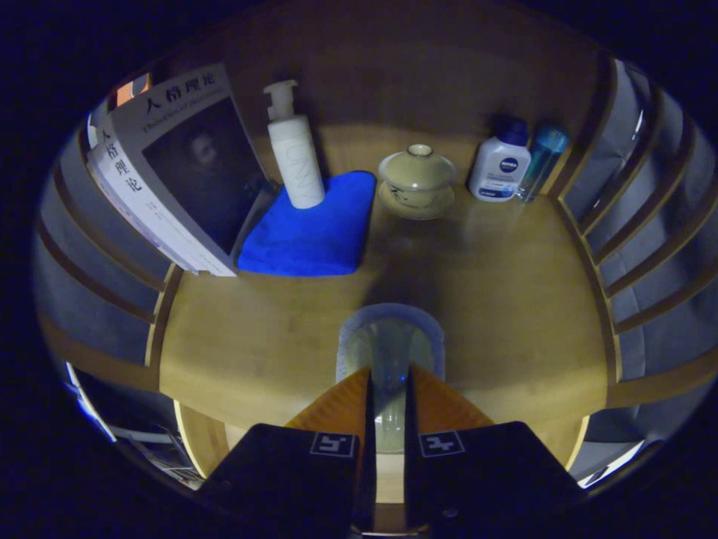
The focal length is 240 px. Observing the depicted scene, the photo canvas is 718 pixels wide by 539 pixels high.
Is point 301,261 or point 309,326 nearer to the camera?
point 309,326

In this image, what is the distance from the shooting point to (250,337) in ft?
0.686

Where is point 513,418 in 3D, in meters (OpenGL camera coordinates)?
(0.126, -0.149, -0.134)

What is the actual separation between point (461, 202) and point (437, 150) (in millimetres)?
81

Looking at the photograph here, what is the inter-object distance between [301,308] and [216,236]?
12.5cm

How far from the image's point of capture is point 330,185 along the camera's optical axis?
0.943 ft

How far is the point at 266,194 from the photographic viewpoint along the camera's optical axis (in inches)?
11.75

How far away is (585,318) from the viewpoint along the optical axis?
0.163 meters

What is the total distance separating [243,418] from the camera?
16.5 cm

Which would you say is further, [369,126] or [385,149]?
[385,149]

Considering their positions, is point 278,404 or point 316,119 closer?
point 278,404

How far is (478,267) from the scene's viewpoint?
0.712 ft

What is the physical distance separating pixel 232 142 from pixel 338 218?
0.561 ft

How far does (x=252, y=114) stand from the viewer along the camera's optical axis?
199 millimetres

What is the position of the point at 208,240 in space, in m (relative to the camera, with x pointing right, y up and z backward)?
(-0.152, 0.033, -0.204)

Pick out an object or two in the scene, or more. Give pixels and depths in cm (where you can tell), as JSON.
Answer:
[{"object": "wooden countertop", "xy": [506, 299], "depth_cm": 19.4}, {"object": "lidded tea bowl", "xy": [419, 182], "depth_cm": 20.8}, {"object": "clear glass cup", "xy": [391, 337]}, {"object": "white pump bottle", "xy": [295, 154], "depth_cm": 21.9}, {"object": "blue bottle", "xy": [541, 162], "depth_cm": 19.8}, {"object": "folded blue cloth", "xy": [315, 227], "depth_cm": 24.7}]

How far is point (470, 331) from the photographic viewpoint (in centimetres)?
18.6

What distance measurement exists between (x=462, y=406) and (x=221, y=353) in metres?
0.225
